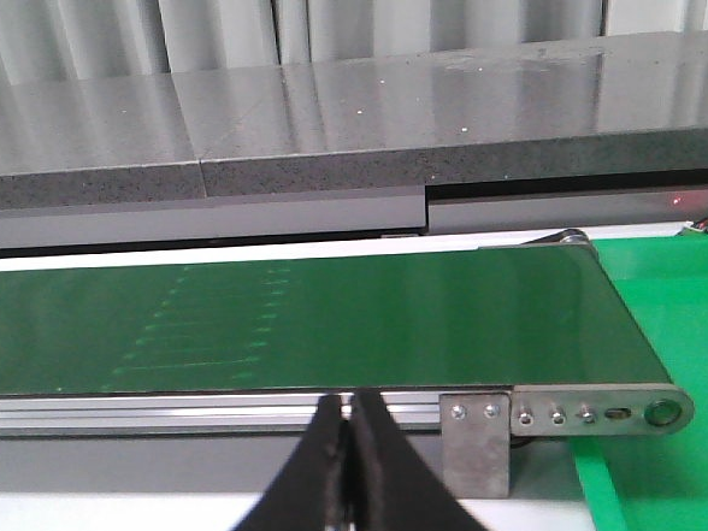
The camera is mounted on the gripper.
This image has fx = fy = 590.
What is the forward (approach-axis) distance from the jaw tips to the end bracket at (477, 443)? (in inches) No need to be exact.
6
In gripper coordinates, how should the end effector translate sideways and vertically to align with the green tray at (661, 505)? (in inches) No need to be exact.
6 to the right and 6 down
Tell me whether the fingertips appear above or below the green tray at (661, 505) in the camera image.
above
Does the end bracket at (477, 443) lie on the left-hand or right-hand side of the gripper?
right
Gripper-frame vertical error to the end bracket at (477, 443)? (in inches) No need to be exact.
5 down
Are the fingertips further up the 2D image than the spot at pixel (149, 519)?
yes
